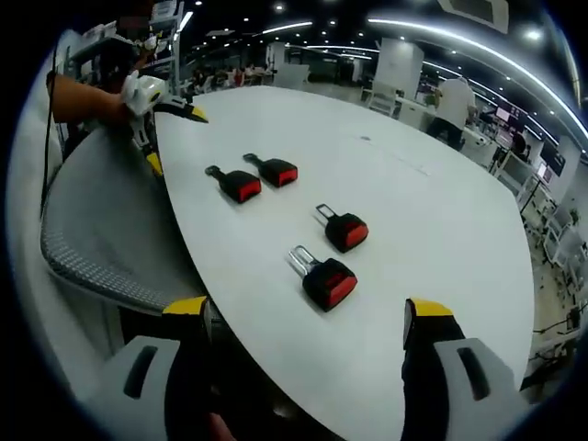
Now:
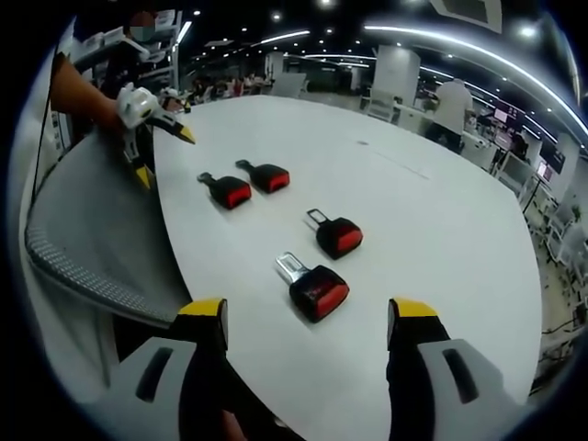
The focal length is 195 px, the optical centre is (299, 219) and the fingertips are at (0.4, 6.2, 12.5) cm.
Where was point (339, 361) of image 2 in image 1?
[350, 347]
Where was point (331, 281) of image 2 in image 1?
[341, 273]
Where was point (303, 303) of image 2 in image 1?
[316, 294]
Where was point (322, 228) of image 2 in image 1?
[330, 223]
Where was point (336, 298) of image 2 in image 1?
[346, 289]
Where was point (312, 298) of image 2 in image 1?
[325, 289]
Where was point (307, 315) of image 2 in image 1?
[319, 305]
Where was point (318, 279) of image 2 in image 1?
[329, 272]
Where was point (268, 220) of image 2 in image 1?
[278, 214]
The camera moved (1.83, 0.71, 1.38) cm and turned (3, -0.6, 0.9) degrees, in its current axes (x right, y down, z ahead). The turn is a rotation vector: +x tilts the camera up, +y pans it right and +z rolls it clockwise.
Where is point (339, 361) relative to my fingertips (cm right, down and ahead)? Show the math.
Match in image 1: (350, 347)
Lens distortion: too large to triangulate
Estimated depth: about 15.3 cm
Right of the camera: about 3.9 cm
Down from the camera: about 14.0 cm
Offset = (right, down, depth) - fingertips = (3.9, 14.0, 15.3) - (0.4, 6.2, 12.5) = (3.5, 7.8, 2.8) cm
Between the fingers? no
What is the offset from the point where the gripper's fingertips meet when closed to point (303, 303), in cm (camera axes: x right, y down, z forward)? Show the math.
Match in image 1: (316, 294)
Lens distortion: small
Corrected for the turn = (316, 294) rotated by (-3, 0.6, -0.9) degrees = (320, 306)
Disparity in x = 320 - 303 = 17 px
Pixels from centre = 320 - 299 = 21 px
Depth = (focal length * move right - pixels from centre * move ahead) / disparity = (195 * 1.83 - 21 * 1.38) / 17 = (356.85 - 28.98) / 17 = 327.87 / 17 = 19.3 cm
Right of the camera: about 0.4 cm
Down from the camera: about 8.9 cm
Offset = (right, down, depth) - fingertips = (0.4, 8.9, 19.3) - (0.4, 6.2, 12.5) = (0.0, 2.7, 6.8) cm
Between the fingers? no
